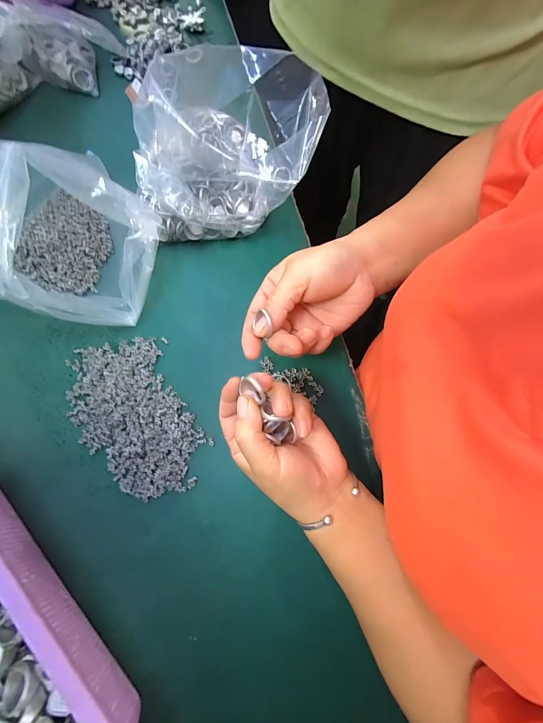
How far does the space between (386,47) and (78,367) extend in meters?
0.433

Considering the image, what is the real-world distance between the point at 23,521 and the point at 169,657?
17.4cm

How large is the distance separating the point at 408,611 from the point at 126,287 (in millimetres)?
358

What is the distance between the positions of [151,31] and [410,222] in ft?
1.602

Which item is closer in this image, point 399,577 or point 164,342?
point 399,577

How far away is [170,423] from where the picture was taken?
0.967 ft

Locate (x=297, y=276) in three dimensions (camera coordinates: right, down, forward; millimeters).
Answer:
(20, -63, 226)

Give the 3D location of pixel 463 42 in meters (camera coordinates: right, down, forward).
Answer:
(0.165, -0.275, 0.262)

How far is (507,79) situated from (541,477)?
1.168 ft

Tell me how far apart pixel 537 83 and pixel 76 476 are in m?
0.569

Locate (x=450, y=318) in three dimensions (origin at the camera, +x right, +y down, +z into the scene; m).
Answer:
(0.105, -0.025, 0.179)

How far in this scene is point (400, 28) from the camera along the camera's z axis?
271 mm

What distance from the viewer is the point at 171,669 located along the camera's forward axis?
25.3 centimetres

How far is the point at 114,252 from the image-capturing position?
35.0cm

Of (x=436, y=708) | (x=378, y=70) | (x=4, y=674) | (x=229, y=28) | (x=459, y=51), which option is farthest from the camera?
(x=229, y=28)

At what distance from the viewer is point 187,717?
246mm

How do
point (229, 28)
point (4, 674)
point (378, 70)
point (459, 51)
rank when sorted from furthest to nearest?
point (229, 28), point (378, 70), point (459, 51), point (4, 674)

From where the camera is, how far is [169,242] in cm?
34.6

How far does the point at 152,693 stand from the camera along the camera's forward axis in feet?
0.809

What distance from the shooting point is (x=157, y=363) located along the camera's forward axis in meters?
0.316

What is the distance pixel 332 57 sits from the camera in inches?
12.75

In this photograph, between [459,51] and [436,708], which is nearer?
[436,708]

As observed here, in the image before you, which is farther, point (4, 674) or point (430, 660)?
point (4, 674)
